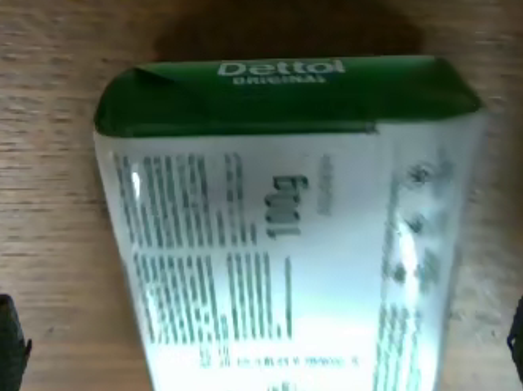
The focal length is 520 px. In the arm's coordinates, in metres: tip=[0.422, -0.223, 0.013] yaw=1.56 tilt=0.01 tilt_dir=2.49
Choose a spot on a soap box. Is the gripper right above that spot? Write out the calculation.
Soap box: pixel (290, 233)
Going straight down, the gripper lands at: (268, 320)
Gap right in the picture ≈ 0.004 m
Gap up in the picture ≈ 0.026 m
Picture right, in the arm's axes = (cos(yaw), sin(yaw)) = (cos(1.56), sin(1.56)) = (0.011, 1.000)
Picture up, in the arm's axes = (-sin(yaw), cos(yaw)) = (-1.000, 0.011)
Move = gap right × picture right + gap up × picture up = 0.004 × (0.011, 1.000) + 0.026 × (-1.000, 0.011) = (-0.026, 0.004) m
New position = tip + move = (0.422, -0.223) + (-0.026, 0.004) = (0.396, -0.219) m
Distance to move = √((-0.026)² + 0.004²) = 0.026 m
Lined up (within 0.02 m)? 0.026 ≥ 0.02, so no
